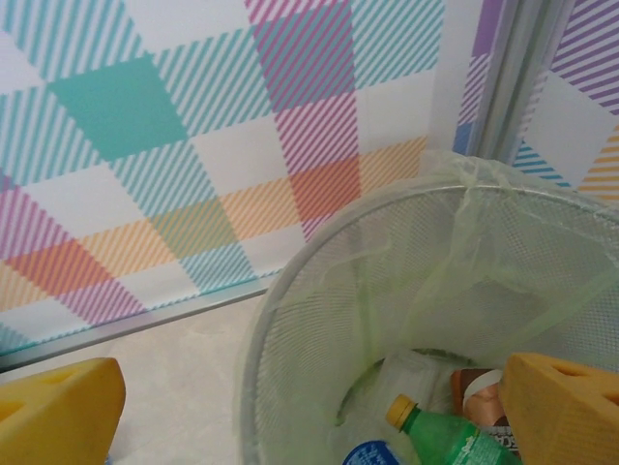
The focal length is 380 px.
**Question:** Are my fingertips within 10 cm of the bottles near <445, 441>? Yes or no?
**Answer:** no

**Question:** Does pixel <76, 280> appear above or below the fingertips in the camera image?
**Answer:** above

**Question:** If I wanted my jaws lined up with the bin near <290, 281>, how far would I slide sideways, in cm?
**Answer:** left 1.1 cm

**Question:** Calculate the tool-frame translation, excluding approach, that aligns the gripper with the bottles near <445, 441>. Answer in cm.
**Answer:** right 12.0 cm / down 23.3 cm

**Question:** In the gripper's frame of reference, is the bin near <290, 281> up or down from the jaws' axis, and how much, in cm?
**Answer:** down 5.5 cm

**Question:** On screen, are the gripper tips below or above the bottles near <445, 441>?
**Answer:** above

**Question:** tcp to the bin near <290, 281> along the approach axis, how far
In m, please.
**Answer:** ~0.125 m

